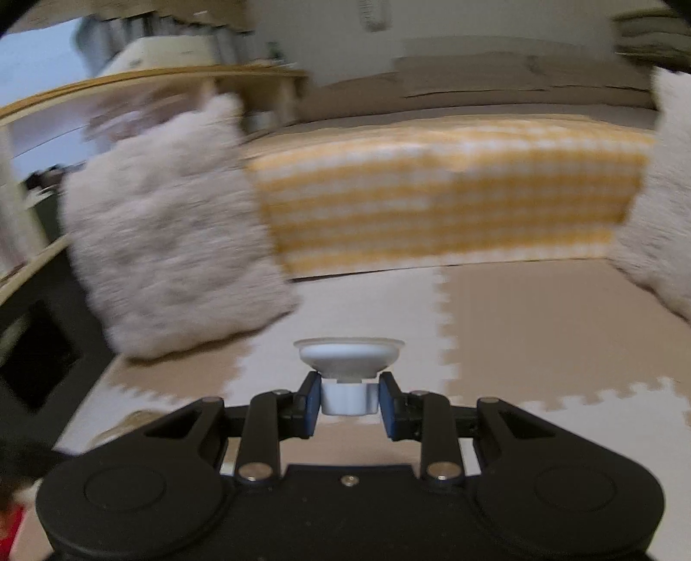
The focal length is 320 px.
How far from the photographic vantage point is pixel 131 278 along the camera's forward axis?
0.41 m

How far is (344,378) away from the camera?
0.13m

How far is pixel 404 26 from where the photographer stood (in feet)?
4.18

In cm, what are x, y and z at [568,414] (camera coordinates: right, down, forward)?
(21.9, 11.6, 25.7)

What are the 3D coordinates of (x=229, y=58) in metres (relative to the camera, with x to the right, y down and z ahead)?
(-0.672, -1.323, 1.295)

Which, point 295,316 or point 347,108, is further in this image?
point 347,108

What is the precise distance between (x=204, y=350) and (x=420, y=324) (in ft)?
1.14

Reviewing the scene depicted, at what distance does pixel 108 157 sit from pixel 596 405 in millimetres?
757

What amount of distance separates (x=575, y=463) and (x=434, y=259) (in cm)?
49.8

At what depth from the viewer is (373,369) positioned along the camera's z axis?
0.421 ft

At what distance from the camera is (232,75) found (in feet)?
2.87

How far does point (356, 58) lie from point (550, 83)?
3.454ft

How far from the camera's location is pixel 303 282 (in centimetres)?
59.5

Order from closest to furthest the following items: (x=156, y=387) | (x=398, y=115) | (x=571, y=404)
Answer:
(x=571, y=404) → (x=156, y=387) → (x=398, y=115)

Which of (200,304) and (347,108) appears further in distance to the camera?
(347,108)

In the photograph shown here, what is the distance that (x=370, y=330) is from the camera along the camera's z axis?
1.449 feet

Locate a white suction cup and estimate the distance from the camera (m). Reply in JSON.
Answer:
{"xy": [350, 353], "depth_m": 0.123}

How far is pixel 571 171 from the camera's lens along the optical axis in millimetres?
367
